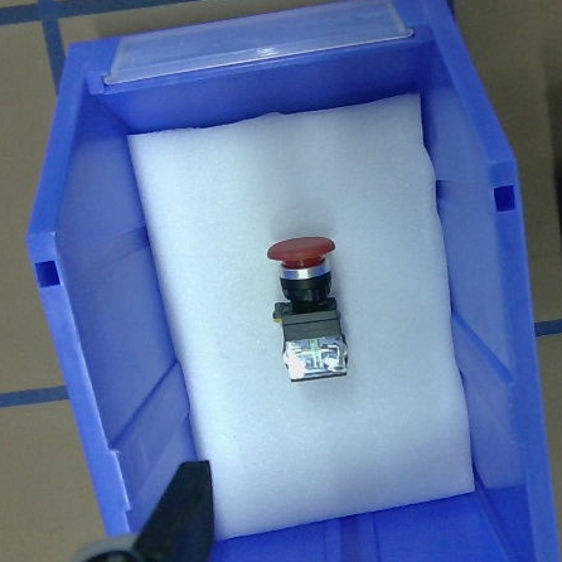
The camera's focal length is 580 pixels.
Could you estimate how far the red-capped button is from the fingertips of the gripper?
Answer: I estimate 17.1 cm.
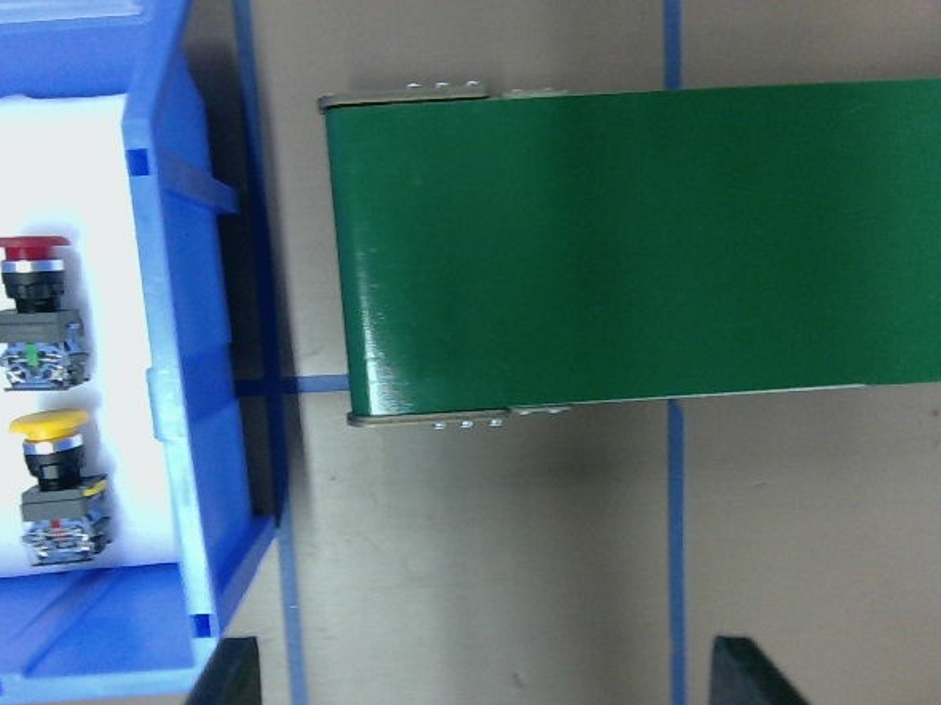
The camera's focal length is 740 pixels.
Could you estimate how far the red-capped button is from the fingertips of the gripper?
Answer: I estimate 31.6 cm.
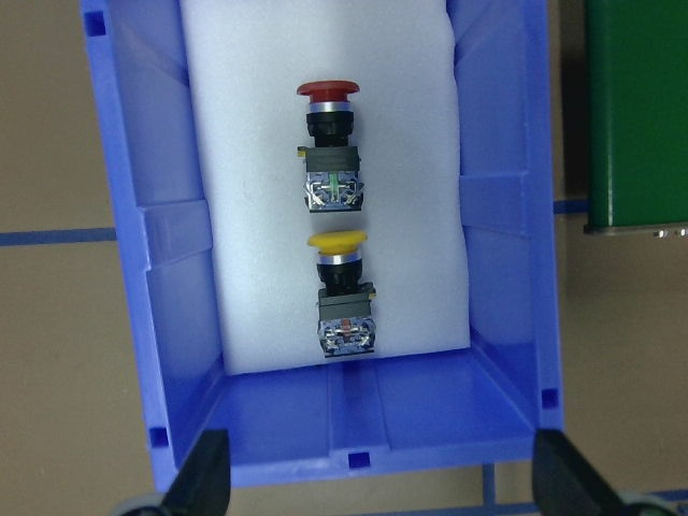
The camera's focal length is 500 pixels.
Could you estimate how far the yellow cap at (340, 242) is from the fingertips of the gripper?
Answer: I estimate 16.2 cm.
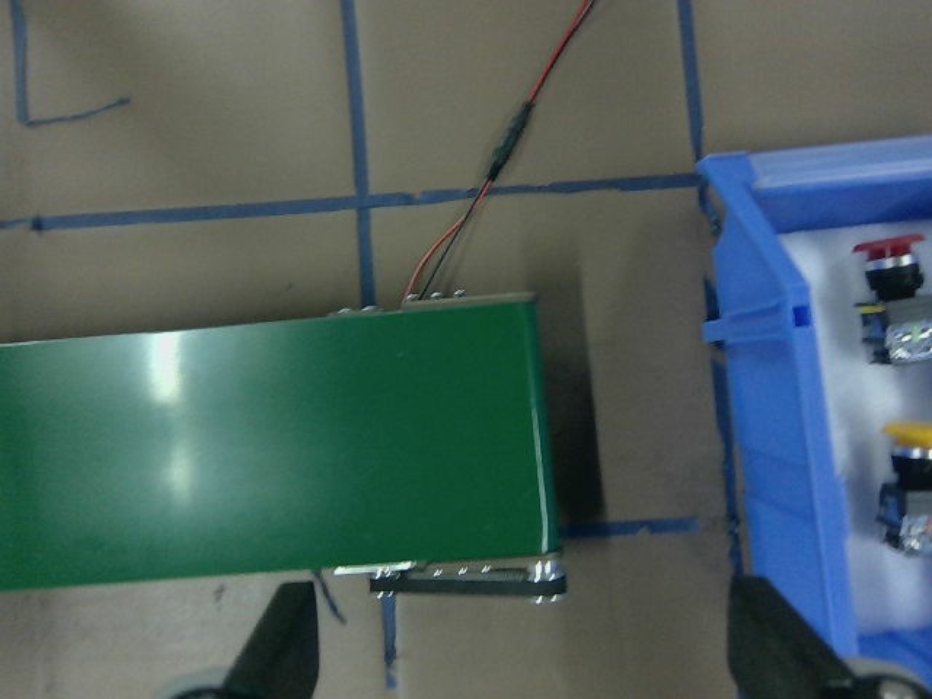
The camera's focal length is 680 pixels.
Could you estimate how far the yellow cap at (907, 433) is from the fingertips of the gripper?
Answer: I estimate 34.9 cm.
